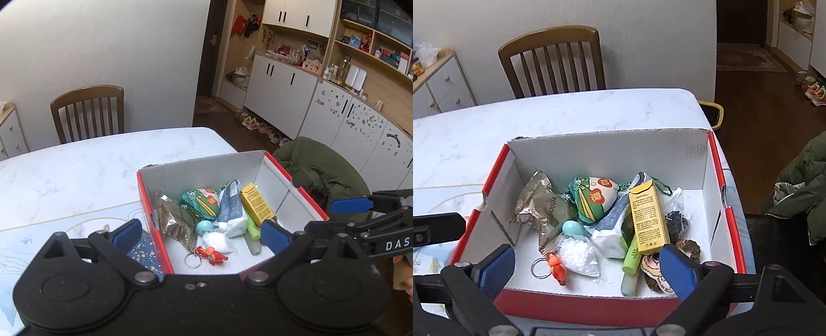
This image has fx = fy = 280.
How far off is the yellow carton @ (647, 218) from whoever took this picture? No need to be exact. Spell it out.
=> Three hundred five millimetres
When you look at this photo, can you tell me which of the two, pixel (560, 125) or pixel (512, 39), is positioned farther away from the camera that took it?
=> Pixel (512, 39)
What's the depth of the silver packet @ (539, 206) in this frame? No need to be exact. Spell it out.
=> Three hundred sixty-seven millimetres
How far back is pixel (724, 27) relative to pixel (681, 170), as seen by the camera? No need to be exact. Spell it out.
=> Two thousand one hundred forty-two millimetres
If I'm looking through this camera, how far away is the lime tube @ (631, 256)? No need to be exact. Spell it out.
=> Three hundred seven millimetres
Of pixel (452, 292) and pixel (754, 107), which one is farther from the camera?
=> Pixel (754, 107)
